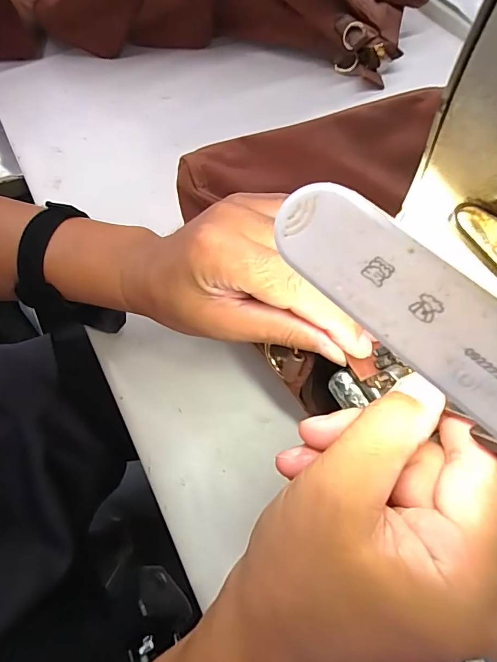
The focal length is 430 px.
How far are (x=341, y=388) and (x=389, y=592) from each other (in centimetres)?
9.6

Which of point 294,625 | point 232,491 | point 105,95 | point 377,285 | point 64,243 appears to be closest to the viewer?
point 377,285

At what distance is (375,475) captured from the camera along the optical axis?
0.17 m

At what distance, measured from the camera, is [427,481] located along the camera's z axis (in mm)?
187

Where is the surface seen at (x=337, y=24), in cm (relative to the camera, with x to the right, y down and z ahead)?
(10.1, -35.9, 48.8)

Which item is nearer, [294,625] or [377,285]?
[377,285]

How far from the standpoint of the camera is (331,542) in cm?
16.4

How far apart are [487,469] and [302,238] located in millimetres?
118

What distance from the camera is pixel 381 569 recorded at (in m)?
0.16

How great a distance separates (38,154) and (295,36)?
0.34 metres

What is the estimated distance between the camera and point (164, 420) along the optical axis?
34.1 centimetres

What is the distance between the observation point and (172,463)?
12.96 inches

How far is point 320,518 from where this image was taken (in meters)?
0.17

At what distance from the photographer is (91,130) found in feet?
1.46

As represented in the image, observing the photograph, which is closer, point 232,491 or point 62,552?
point 232,491

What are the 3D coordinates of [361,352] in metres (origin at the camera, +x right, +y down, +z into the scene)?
(0.051, 0.008, 0.220)

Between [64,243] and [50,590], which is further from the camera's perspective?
[50,590]

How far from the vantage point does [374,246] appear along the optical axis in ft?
0.34

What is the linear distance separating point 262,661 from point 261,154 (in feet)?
0.93

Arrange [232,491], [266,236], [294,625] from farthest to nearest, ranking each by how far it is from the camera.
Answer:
1. [232,491]
2. [266,236]
3. [294,625]

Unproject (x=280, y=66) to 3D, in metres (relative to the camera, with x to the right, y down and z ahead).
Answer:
(0.037, -0.330, 0.514)

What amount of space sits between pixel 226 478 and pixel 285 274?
189 mm

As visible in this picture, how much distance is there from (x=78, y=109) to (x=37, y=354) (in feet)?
0.95
